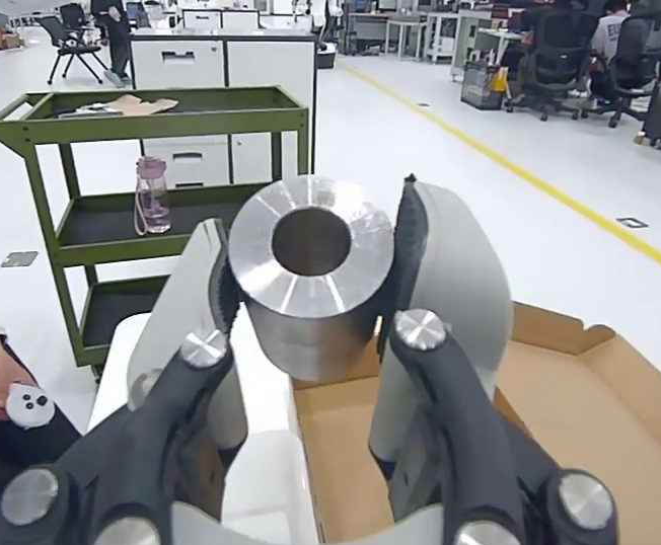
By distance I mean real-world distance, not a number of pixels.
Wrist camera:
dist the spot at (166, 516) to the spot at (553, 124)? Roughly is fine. ~4.3 m
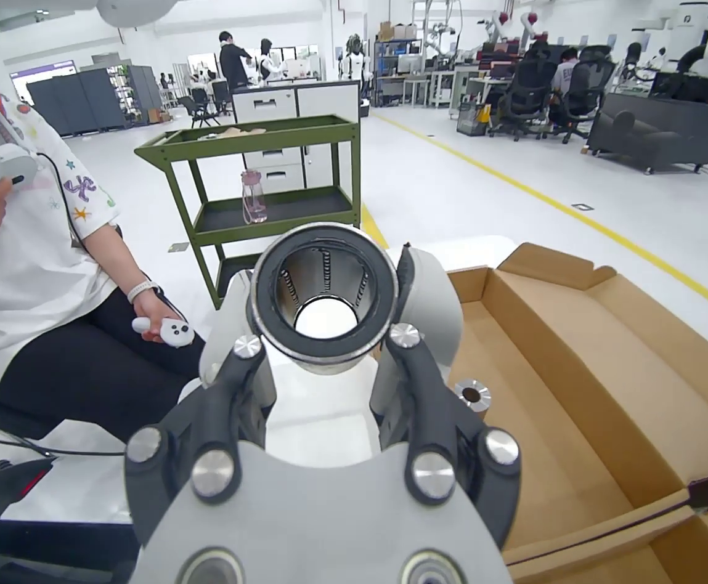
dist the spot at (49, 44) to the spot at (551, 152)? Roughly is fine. ~8.6 m
